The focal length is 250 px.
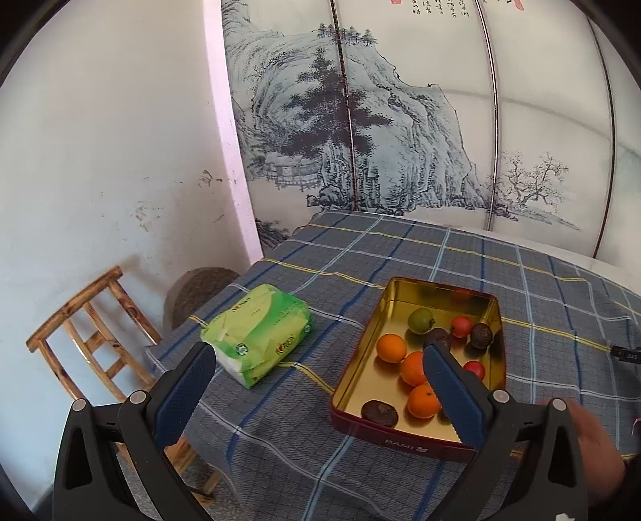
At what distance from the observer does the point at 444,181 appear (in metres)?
0.70

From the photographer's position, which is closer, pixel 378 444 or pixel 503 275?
pixel 378 444

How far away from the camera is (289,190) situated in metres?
0.95

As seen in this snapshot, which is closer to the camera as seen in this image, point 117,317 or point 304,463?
point 304,463

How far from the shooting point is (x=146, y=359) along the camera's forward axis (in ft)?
1.11

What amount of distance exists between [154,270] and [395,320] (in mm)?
858

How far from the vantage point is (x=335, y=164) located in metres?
0.82

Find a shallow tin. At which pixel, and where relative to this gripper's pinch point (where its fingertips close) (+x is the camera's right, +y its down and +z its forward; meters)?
(362, 362), offset (0.055, 0.079, 0.163)

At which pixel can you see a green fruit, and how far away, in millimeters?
(420,320), 314 millimeters

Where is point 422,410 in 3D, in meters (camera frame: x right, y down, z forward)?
(0.107, 0.144, 0.213)

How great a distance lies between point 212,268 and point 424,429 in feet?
3.26

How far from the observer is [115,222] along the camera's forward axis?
0.61 m

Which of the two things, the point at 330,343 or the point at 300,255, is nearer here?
the point at 330,343

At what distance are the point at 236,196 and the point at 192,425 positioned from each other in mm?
1021

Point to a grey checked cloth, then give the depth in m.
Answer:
(400,248), 0.550 m

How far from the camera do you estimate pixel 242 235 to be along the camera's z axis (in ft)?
3.83

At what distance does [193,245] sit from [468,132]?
3.605ft

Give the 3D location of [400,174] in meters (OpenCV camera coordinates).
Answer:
(0.273, -0.326, 0.752)

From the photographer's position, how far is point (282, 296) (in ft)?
1.13

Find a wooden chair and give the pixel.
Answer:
(84, 332)

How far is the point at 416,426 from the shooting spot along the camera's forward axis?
0.22 meters
